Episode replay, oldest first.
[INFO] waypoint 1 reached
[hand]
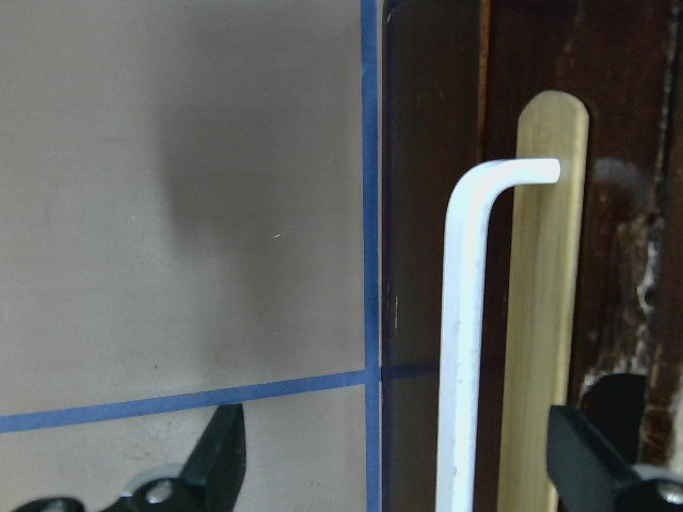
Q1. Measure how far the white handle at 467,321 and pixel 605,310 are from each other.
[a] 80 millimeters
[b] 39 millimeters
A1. [b] 39 millimeters

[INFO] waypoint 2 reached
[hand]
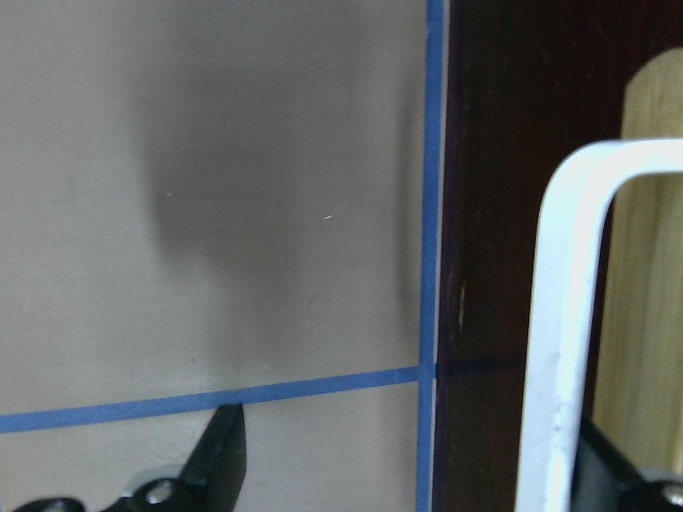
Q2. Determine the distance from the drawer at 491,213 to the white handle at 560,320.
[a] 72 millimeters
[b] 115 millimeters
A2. [b] 115 millimeters

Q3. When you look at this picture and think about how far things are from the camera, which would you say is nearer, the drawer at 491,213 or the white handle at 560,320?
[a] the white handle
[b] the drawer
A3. [a] the white handle

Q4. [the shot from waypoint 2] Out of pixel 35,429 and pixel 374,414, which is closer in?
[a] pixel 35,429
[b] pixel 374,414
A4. [a] pixel 35,429

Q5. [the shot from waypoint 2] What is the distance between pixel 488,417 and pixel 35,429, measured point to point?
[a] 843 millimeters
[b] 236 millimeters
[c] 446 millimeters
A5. [b] 236 millimeters

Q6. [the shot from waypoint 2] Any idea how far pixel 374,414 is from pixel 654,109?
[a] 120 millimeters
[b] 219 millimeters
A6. [b] 219 millimeters

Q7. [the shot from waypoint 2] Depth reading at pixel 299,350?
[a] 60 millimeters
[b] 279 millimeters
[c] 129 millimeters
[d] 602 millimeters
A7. [b] 279 millimeters

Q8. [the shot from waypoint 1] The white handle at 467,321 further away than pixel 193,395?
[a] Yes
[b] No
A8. [b] No

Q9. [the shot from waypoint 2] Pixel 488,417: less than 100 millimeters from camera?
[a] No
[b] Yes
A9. [a] No

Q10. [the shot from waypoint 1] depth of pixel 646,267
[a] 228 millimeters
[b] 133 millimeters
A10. [b] 133 millimeters

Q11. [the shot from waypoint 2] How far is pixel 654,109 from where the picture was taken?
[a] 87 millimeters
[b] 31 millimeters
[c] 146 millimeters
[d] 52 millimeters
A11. [c] 146 millimeters

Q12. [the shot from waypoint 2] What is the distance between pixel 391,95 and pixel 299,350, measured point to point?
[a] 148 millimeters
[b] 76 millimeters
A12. [a] 148 millimeters

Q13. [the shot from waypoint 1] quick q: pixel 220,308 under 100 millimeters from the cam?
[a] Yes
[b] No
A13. [b] No

